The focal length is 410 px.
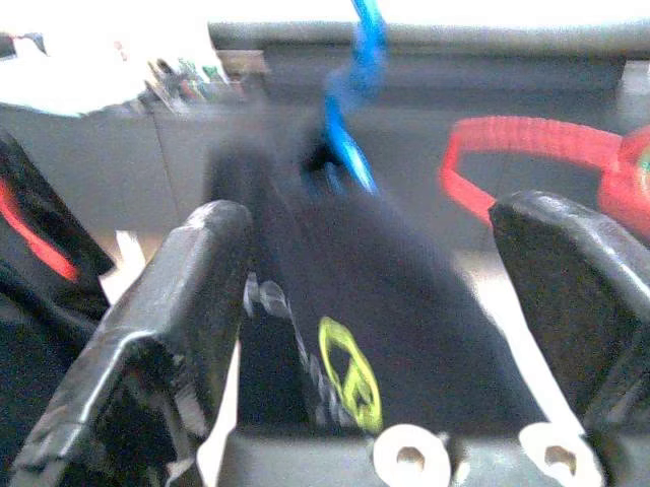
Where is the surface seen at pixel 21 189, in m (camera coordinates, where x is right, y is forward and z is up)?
(-0.222, 0.300, 0.035)

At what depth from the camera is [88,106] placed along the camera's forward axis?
0.95 m

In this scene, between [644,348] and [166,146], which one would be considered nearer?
[644,348]

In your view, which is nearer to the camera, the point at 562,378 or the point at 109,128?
the point at 562,378

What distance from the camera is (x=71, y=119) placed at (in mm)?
898

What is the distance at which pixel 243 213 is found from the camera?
95 mm

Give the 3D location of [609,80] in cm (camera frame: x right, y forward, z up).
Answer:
(59.6, 84.7, 32.5)

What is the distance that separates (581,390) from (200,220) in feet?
0.25

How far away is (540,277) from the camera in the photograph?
0.08m

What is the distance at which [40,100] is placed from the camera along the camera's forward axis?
94.2 cm

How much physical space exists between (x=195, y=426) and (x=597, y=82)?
1.04 meters

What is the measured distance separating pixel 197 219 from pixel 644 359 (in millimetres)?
76

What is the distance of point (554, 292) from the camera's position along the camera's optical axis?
3.06 inches

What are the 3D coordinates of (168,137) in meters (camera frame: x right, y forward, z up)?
(-0.343, 0.901, 0.219)

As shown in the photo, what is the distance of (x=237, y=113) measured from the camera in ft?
3.00

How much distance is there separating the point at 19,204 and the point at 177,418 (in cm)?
31.5

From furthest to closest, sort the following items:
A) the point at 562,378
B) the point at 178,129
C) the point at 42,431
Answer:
the point at 178,129
the point at 562,378
the point at 42,431

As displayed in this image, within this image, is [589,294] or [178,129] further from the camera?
[178,129]

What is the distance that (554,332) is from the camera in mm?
79

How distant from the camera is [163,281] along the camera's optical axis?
6.3 centimetres

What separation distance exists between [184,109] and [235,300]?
0.94 metres

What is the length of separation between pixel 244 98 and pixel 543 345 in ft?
3.23

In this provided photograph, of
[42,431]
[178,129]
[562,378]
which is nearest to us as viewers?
[42,431]
